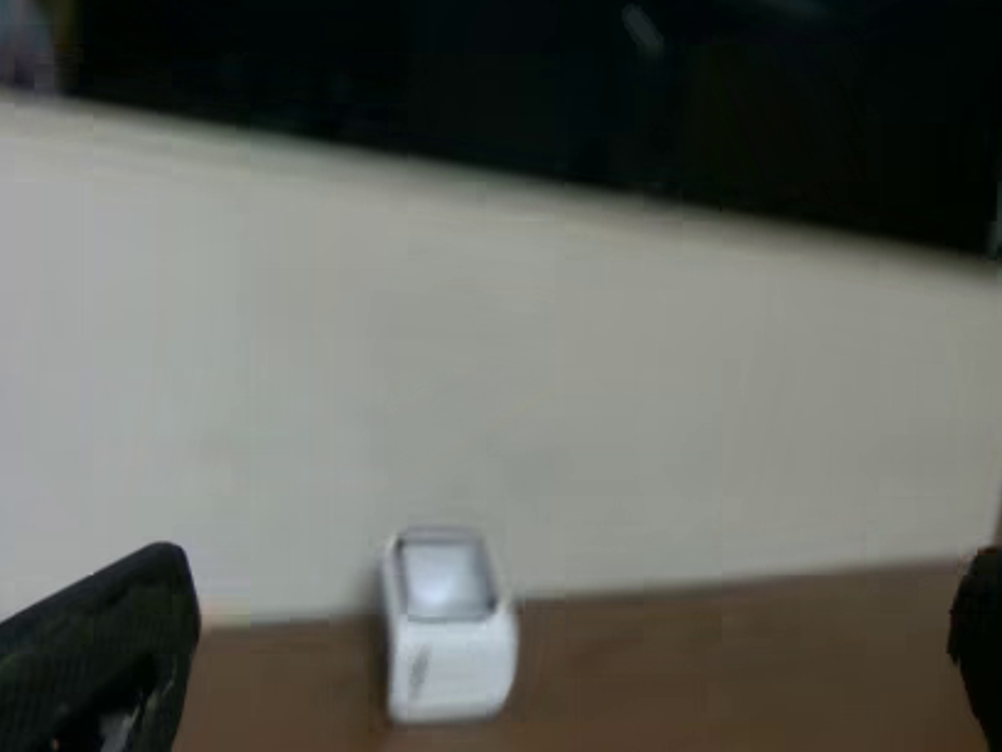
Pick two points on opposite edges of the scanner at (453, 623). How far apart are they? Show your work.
Physical span ~ 9.3 cm
Edge pixels: (385, 626), (515, 621)
Span in the image = sqrt((515 - 385)**2 + (626 - 621)**2) = 130 px
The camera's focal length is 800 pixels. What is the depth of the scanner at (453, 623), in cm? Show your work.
Distance = focal length * physical span / span in the image = 800 * 9.3 / 130 = 57.2 cm
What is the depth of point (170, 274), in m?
0.563
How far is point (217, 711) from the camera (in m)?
0.521
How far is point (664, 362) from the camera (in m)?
0.769
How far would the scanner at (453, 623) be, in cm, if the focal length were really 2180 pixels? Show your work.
Distance = focal length * physical span / span in the image = 2180 * 9.3 / 130 = 156.0 cm
